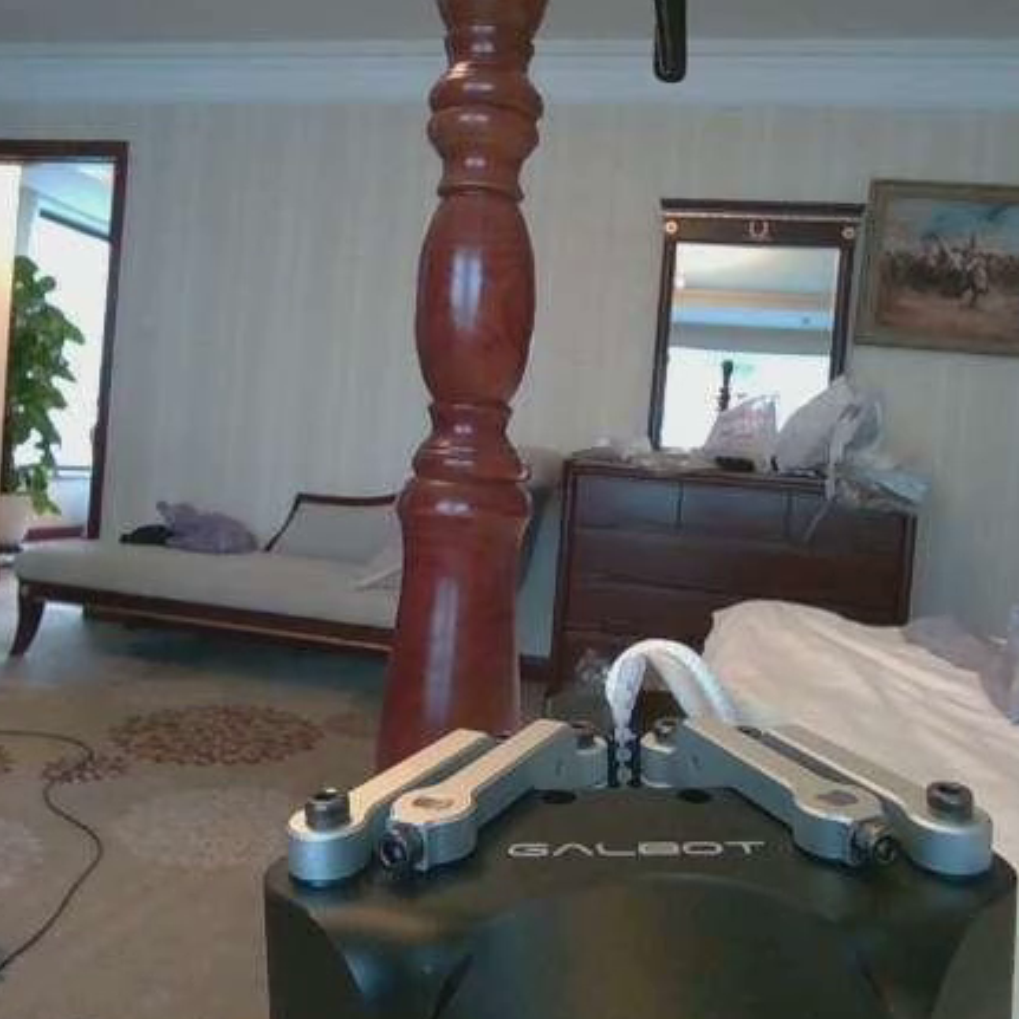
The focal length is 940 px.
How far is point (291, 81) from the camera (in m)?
3.829
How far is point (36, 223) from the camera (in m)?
4.402
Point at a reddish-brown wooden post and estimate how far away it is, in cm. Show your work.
Pixel: (450, 682)
Edges: (418, 337), (528, 344)
Size in the image = sqrt((528 - 418)^2 + (344 - 337)^2) = 110 px
Physical size ≈ 7.1 cm
Depth = focal length * physical size / size in the image = 940 * 7.1 / 110 = 60.7 cm
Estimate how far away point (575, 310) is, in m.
3.613
